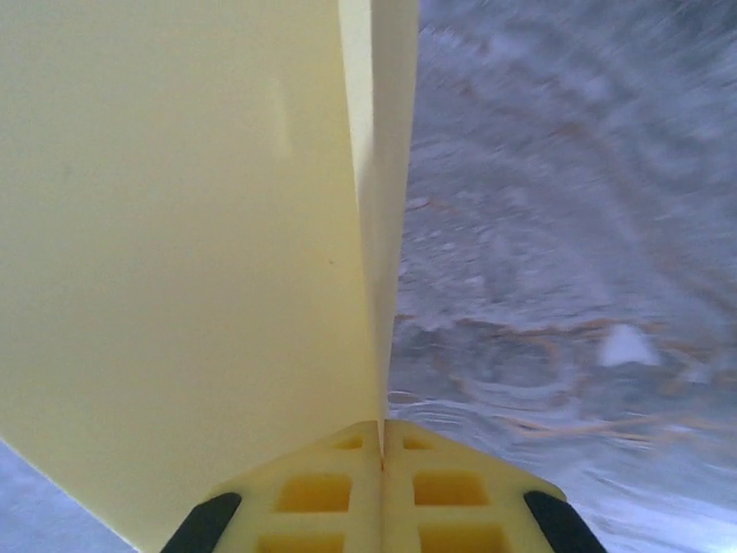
Q1. How far does the point at [222, 28] lie from the point of view of this shot?
(a) 10.1 centimeters (b) 18.0 centimeters (c) 5.6 centimeters (d) 32.3 centimeters
A1. (b) 18.0 centimeters

Q2. Find the distance between the paper plane near [196, 255] and the camera.
(a) 19.6 centimeters (b) 10.1 centimeters (c) 37.9 centimeters (d) 5.2 centimeters
A2. (a) 19.6 centimeters

Q3. The point at [675, 509] — depth?
(a) 10.3 centimeters (b) 54.0 centimeters (c) 31.1 centimeters (d) 17.9 centimeters
A3. (d) 17.9 centimeters

Q4. If you measured straight from the paper plane near [196, 255] to the point at [83, 227] with a ruler, what would you get?
(a) 9.4 centimeters (b) 5.4 centimeters
A4. (b) 5.4 centimeters

Q5. Is the separation between the point at [574, 228] and the camera under 8 centimeters?
(a) Yes (b) No
A5. (b) No

Q6. please estimate depth for the point at [613, 273]
(a) 37.4 centimeters (b) 4.3 centimeters (c) 18.2 centimeters (d) 8.8 centimeters
A6. (c) 18.2 centimeters

Q7. In this photo, does the point at [158, 92] lie less than 31 centimeters from the point the shot was taken from?
(a) No (b) Yes
A7. (b) Yes

Q8. What's the distance to the point at [169, 28] from the camera position?
(a) 18.3 centimeters (b) 10.8 centimeters
A8. (a) 18.3 centimeters

